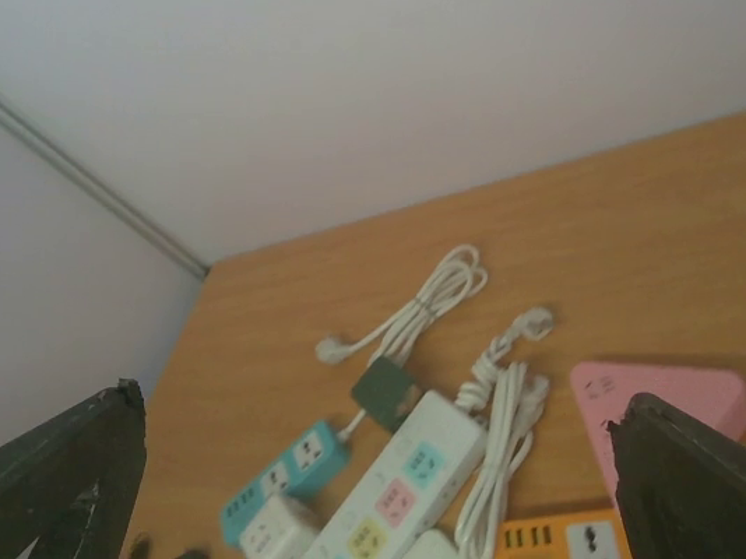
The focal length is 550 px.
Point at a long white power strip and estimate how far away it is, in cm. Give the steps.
Location: (410, 487)
Opposite edges: (366, 474), (432, 524)
Size in the image = sqrt((432 - 366)**2 + (524 - 474)**2) = 83 px
True size ~ 7.9 cm
Depth = focal length * true size / size in the image = 550 * 7.9 / 83 = 52.3 cm
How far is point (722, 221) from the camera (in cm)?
52.1
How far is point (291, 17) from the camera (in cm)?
61.6
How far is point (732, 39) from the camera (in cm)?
53.7
